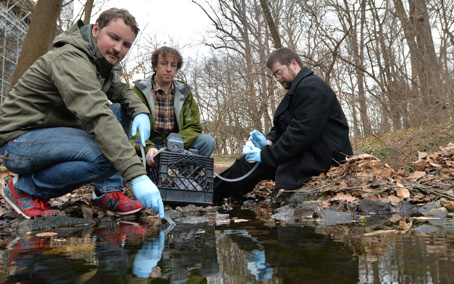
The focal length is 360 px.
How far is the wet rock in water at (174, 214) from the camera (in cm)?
301.6
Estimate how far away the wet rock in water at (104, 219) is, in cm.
288.1
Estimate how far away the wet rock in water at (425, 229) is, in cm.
208.8
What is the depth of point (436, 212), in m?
2.62
